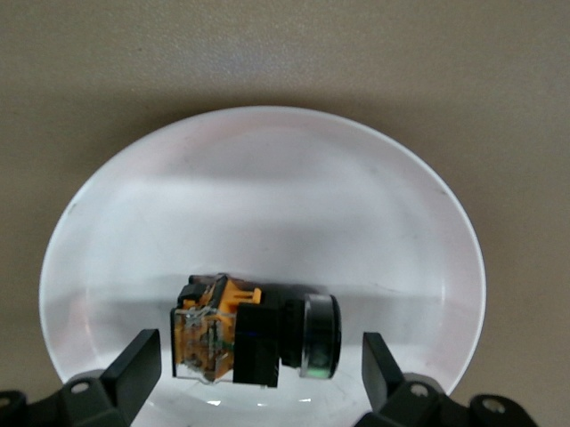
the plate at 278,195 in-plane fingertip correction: 1 cm to the right, 7 cm up
